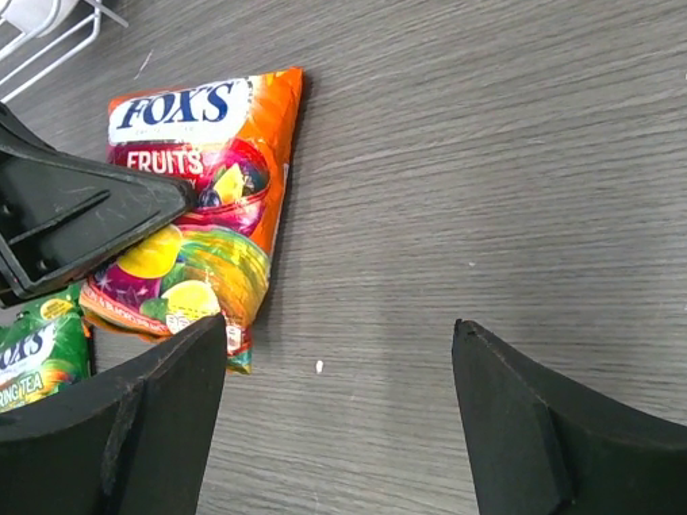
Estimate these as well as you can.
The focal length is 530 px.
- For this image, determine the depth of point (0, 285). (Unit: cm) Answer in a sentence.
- From where the picture was taken, point (0, 285) is about 23.0 cm away.
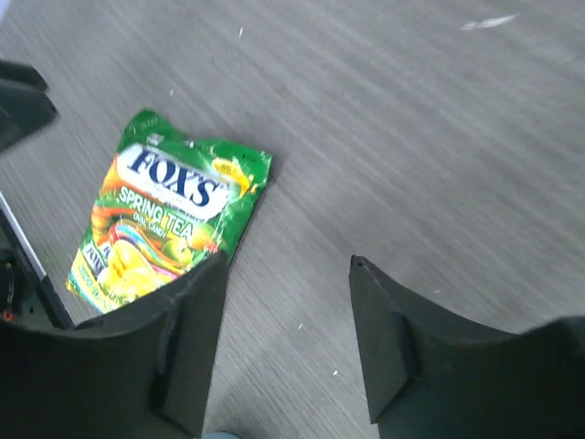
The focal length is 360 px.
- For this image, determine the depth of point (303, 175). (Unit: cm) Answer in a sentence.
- From where the picture was taken, point (303, 175) is about 22.9 cm away.
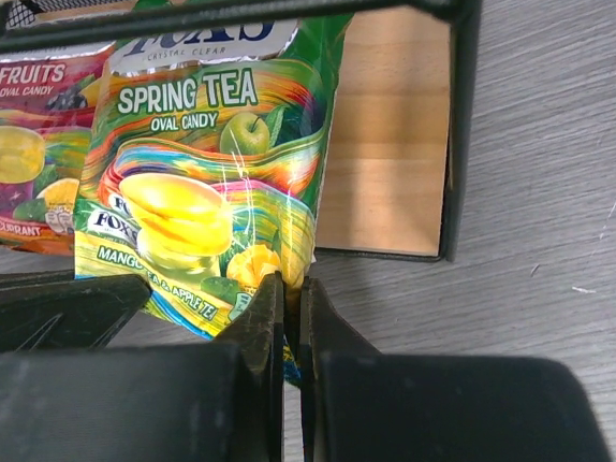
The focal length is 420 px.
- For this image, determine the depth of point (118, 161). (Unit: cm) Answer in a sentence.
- From where the picture was taken, point (118, 161) is about 16.9 cm away.
